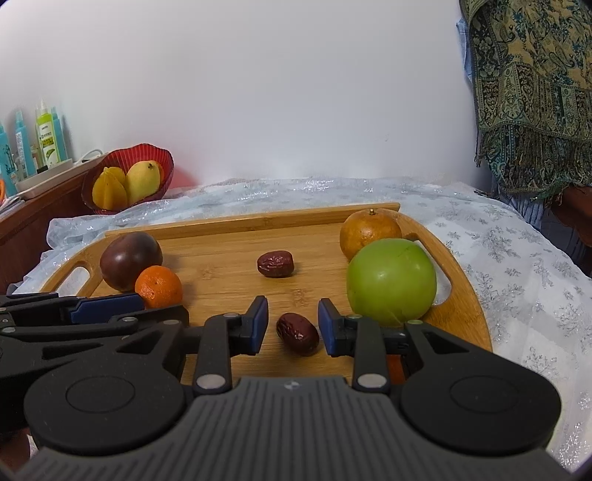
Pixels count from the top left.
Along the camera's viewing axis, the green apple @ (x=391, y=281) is 14.8 centimetres out.
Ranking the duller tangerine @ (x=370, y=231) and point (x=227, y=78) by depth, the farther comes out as point (x=227, y=78).
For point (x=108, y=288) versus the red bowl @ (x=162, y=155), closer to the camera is point (x=108, y=288).
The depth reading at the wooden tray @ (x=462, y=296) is 15.2 centimetres.
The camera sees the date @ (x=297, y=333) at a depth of 15.8 centimetres.
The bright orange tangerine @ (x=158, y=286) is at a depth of 19.0 centimetres.
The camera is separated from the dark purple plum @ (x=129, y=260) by 21.3 centimetres.
